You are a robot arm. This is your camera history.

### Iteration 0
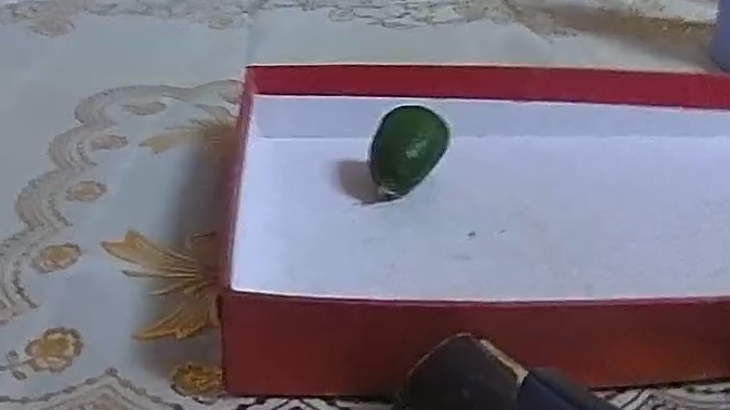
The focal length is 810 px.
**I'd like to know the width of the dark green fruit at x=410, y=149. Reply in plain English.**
From the image, the width of the dark green fruit at x=410, y=149 is estimated at 3.9 cm.


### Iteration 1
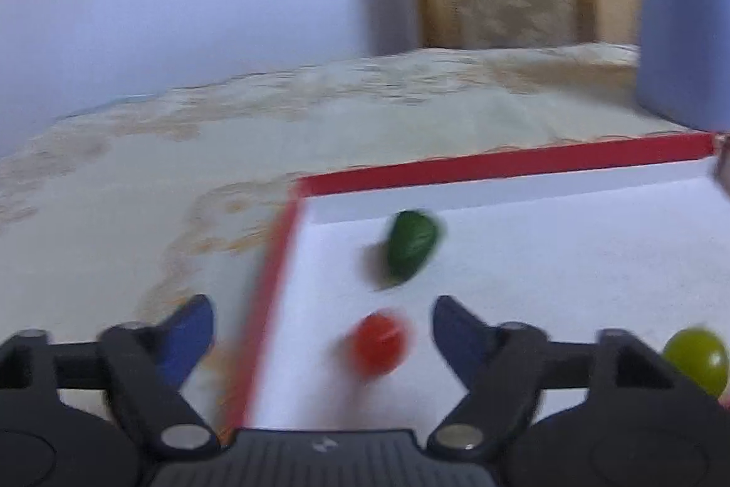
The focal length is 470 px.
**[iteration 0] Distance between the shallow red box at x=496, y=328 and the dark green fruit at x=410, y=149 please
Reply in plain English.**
Straight-line distance, the shallow red box at x=496, y=328 to the dark green fruit at x=410, y=149: 11.9 cm.

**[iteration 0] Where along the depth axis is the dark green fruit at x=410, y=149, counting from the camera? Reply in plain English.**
The distance from the camera to the dark green fruit at x=410, y=149 is 31.8 cm.

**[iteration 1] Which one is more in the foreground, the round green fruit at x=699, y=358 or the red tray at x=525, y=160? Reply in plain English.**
When the round green fruit at x=699, y=358 and the red tray at x=525, y=160 are compared by distance to the camera, the closer is the round green fruit.

